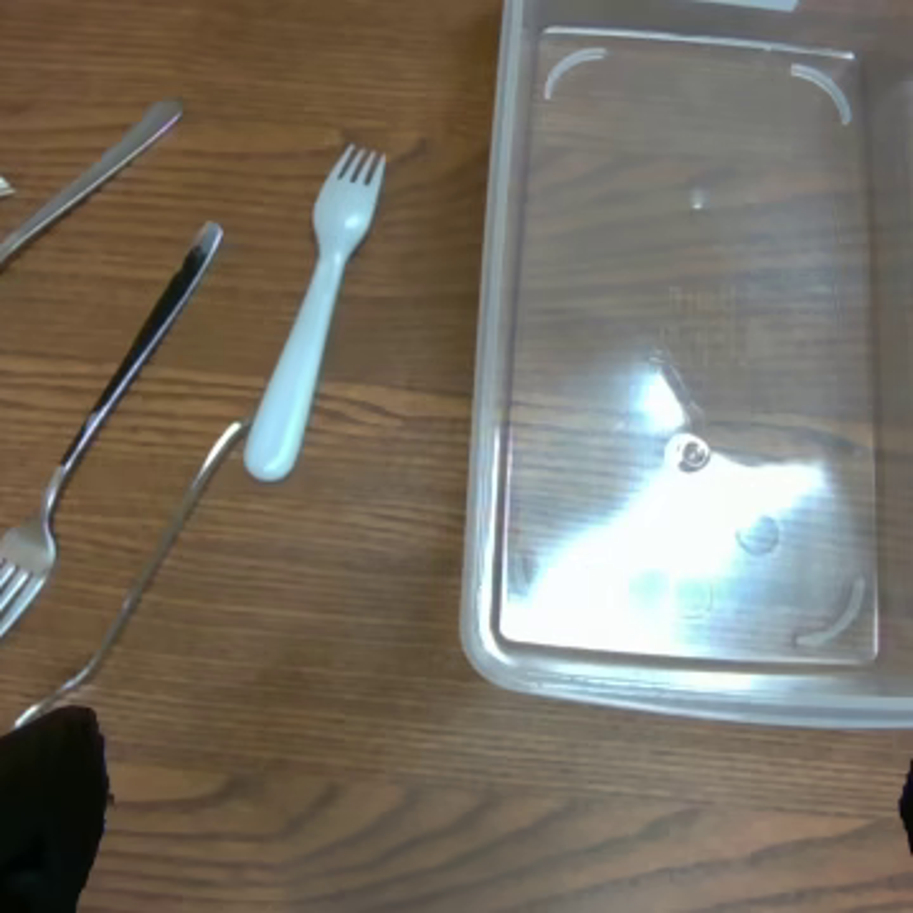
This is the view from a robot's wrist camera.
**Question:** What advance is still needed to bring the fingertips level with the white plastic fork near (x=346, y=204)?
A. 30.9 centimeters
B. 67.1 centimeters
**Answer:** A. 30.9 centimeters

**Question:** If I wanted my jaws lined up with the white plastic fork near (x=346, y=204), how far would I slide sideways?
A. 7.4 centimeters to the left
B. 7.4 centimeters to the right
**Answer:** A. 7.4 centimeters to the left

